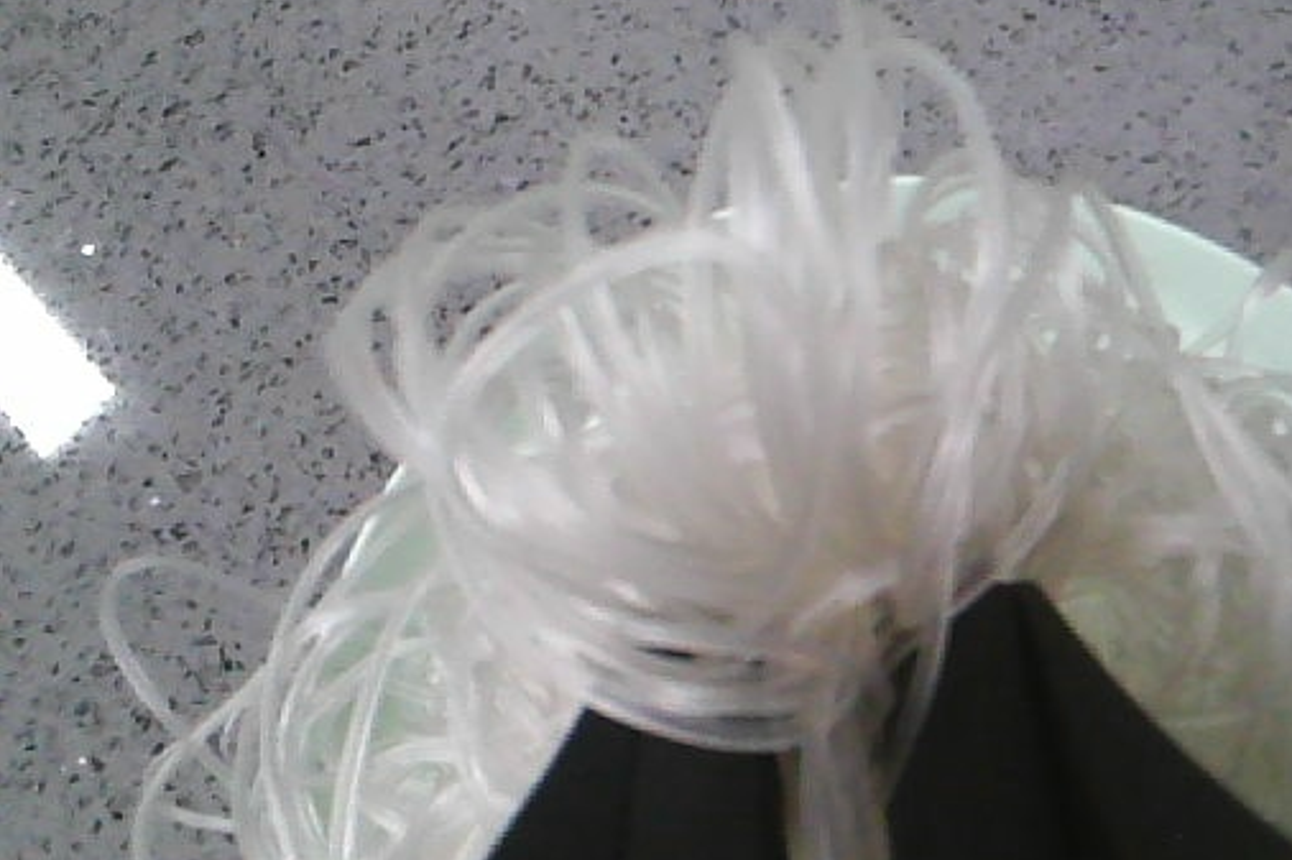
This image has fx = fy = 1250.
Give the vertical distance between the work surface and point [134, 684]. 0.0 centimetres
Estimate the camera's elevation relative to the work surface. 20.9 centimetres
